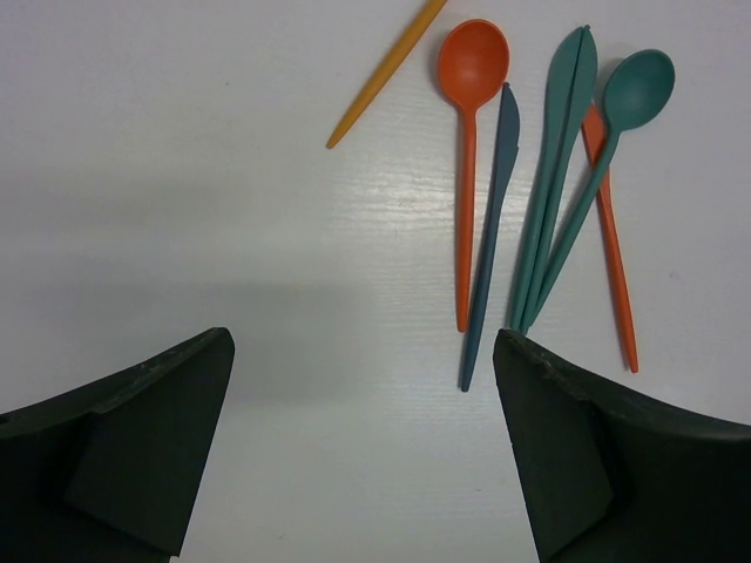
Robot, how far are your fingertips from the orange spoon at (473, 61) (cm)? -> 18.4 cm
